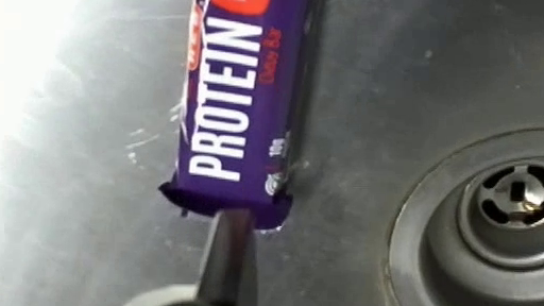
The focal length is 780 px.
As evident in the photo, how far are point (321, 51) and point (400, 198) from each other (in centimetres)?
6.5

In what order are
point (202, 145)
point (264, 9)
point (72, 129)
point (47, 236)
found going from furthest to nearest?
point (47, 236)
point (72, 129)
point (202, 145)
point (264, 9)

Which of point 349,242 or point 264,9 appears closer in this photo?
point 264,9

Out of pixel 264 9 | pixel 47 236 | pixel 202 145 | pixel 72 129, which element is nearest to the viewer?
pixel 264 9

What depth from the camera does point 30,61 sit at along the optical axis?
0.273 meters

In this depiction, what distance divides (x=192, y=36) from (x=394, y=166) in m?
0.087

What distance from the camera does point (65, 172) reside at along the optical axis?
29.3 centimetres

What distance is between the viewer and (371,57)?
259mm

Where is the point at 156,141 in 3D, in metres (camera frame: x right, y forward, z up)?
(-0.041, 0.284, 0.004)

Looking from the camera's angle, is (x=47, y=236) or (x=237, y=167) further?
(x=47, y=236)

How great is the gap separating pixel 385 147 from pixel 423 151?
0.046 feet

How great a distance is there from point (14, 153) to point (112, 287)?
66 mm

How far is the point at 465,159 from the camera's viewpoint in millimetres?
276

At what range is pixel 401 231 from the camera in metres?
0.295

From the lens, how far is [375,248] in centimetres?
29.8

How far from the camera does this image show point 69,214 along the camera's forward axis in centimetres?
30.2

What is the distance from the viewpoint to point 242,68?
0.247 m

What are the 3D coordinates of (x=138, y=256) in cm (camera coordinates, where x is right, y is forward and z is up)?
(-5.2, 30.8, -4.1)

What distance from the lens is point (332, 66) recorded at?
0.262 m

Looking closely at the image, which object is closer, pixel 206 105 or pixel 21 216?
pixel 206 105

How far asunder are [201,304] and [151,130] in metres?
0.171

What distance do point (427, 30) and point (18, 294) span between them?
0.195m

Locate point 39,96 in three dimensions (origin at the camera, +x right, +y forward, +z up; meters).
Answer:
(-0.082, 0.279, 0.020)
